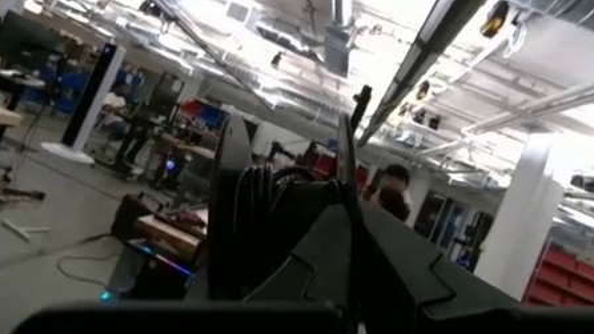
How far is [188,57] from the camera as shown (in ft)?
19.250

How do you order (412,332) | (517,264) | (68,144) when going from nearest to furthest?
1. (412,332)
2. (68,144)
3. (517,264)

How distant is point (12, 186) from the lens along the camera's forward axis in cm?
398.6

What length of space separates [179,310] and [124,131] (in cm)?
626.8

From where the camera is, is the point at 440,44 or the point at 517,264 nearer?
the point at 440,44

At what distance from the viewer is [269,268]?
123 mm

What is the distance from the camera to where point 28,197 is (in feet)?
12.821

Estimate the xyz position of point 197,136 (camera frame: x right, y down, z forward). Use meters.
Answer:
(-1.318, -0.413, 5.775)

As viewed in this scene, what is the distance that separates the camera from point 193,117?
19.105 ft

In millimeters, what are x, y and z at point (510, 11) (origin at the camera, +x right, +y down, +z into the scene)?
(1720, -1253, 3340)

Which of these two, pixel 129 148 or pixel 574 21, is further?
pixel 129 148

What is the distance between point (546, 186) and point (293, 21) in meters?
3.733

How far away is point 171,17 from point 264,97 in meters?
1.597

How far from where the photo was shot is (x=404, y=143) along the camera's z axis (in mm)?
6053

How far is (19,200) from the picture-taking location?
12.472 feet

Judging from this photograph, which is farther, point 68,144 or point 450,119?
point 450,119

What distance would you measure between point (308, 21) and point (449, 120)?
7.887ft

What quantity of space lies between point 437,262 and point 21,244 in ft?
11.849

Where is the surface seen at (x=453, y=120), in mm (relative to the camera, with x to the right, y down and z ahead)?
(2203, -658, 5972)

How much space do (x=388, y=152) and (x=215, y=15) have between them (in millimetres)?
3005

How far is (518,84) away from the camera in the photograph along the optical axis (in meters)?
4.591

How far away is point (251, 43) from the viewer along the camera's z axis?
5.837 m

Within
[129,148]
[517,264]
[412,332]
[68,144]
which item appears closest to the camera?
[412,332]
